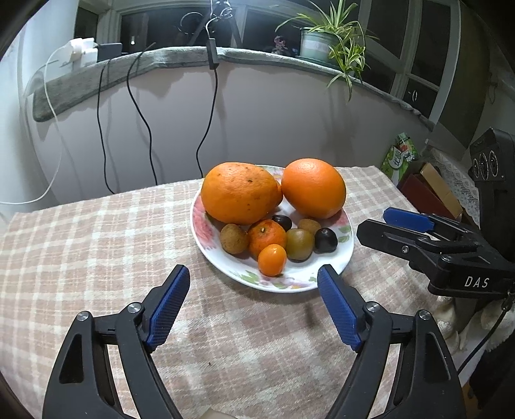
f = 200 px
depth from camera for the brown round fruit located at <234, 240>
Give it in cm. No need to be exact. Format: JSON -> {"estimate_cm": 17}
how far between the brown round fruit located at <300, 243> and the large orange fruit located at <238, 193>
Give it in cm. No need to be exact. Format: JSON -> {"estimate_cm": 8}
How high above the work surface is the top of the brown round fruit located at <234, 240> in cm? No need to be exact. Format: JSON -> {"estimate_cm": 4}
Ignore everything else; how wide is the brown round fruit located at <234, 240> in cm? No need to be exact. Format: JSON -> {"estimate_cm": 3}
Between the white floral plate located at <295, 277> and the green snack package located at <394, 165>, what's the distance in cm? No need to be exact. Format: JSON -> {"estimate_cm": 78}
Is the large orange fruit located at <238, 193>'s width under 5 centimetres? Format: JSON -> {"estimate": false}
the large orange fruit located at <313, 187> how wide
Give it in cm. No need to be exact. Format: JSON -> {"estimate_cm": 7}
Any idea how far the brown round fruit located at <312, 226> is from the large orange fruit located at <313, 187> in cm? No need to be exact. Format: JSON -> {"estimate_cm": 4}
